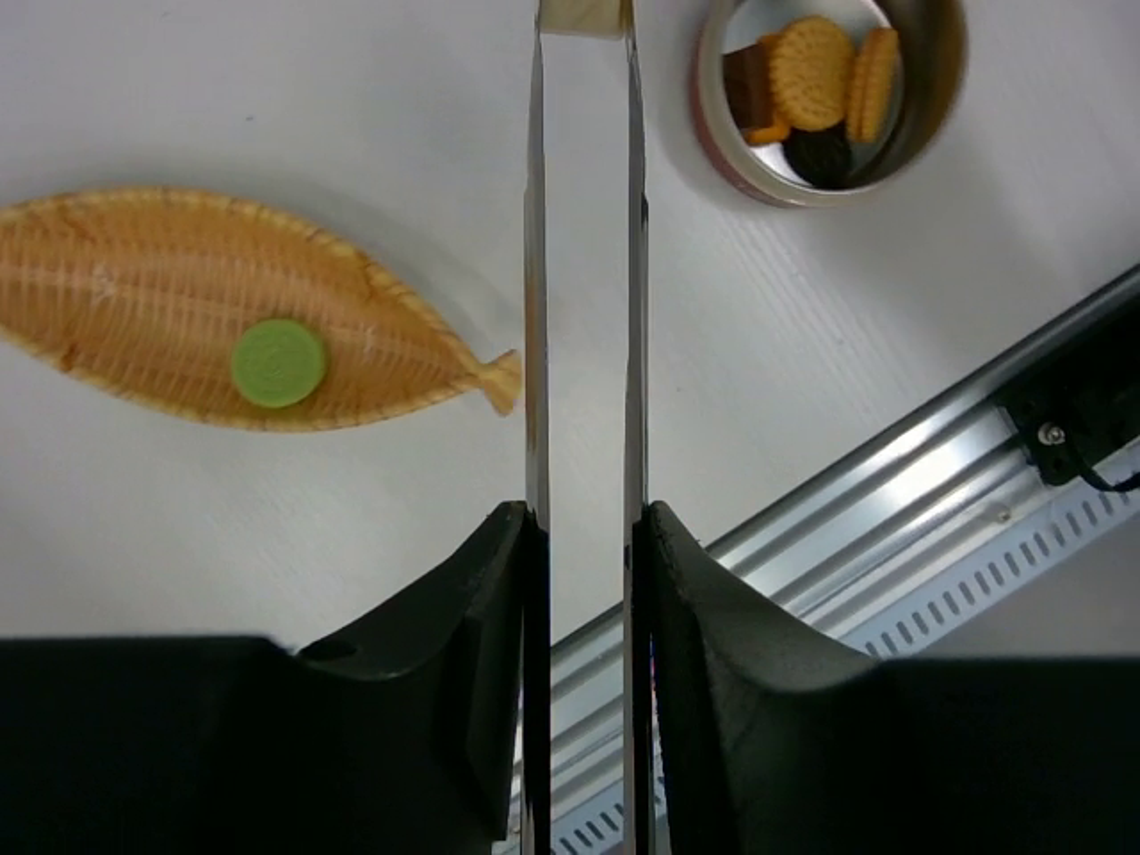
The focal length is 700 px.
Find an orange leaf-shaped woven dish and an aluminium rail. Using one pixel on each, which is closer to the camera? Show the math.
Orange leaf-shaped woven dish: pixel (125, 303), depth ≈ 34.1 cm
Aluminium rail: pixel (927, 464), depth ≈ 40.0 cm
Comparison: 34.1 < 40.0
Answer: orange leaf-shaped woven dish
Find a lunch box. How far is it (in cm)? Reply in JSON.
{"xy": [930, 98], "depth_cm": 31.7}
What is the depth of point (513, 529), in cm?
12.3
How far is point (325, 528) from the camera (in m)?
0.38
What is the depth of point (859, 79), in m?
0.30
